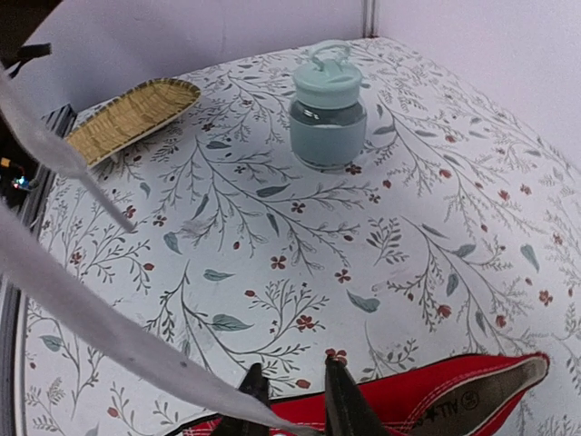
Prompt: Imagine the robot picked up the pale teal jar and placed it at the red shoe. Would it have moved the object closer to the camera or farther from the camera?
Response: closer

Prompt: Which way — right or left — should the gripper move to line up with the red shoe?
Response: right

Prompt: Pick the pale teal jar as your reference: is the red shoe to the left or to the right in the frame?
Response: right

Prompt: which way vertically in the image should the gripper go to back away from the red shoe, down or up?
Response: up

